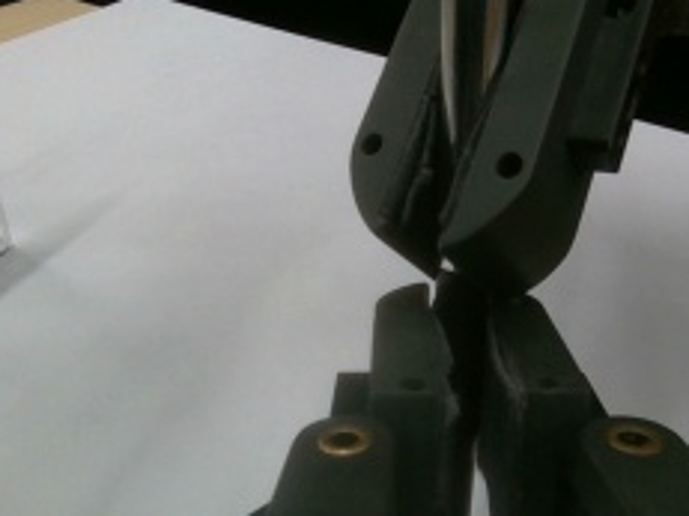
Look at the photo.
the point at x=67, y=49 depth (millimeters): 458
the point at x=234, y=299 z distance from camera (millimeters): 270
the point at x=252, y=240 distance to camera (millimeters): 305
the point at x=302, y=398 depth (from camera) (millimeters): 231
far object the point at x=275, y=243 vs the point at x=675, y=138: point at x=675, y=138
